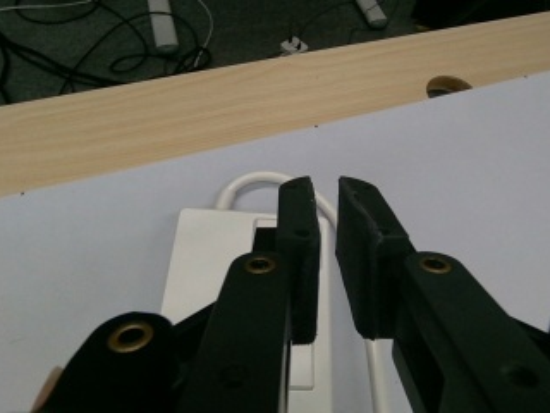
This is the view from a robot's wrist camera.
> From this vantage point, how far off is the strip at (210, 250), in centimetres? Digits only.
20.2
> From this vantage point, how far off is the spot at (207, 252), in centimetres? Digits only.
20.2
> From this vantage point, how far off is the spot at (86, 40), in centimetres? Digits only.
125.5
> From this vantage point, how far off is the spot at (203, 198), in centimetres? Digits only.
24.5
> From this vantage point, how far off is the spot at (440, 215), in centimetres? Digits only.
24.4
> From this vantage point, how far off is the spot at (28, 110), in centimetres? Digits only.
29.8
